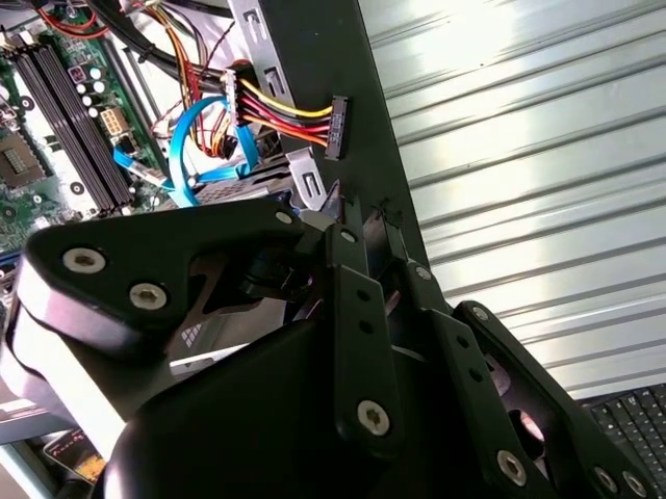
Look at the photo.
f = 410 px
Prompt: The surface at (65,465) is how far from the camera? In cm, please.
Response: 54.9 cm

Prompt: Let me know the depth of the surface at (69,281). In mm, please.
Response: 64 mm

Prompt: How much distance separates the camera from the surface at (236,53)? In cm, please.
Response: 32.3 cm

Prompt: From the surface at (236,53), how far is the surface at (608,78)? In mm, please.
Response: 296 mm

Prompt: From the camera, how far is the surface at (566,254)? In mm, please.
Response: 391 mm

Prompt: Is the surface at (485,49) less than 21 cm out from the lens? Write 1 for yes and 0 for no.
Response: 0

